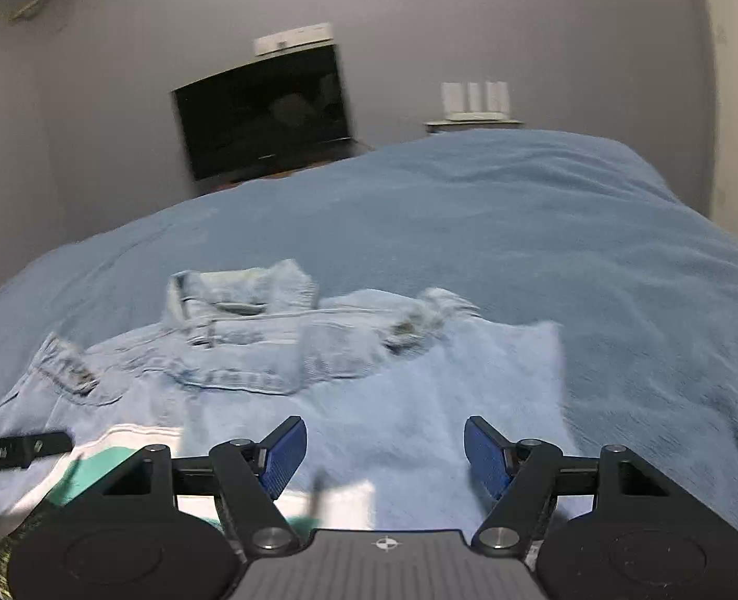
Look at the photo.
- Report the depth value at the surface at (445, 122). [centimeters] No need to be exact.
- 146 cm
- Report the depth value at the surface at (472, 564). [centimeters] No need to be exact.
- 5 cm
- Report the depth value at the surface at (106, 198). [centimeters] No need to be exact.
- 160 cm
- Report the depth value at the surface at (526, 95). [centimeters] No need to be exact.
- 143 cm
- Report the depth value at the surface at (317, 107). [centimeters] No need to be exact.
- 143 cm
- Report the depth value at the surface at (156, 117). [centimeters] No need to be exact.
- 146 cm
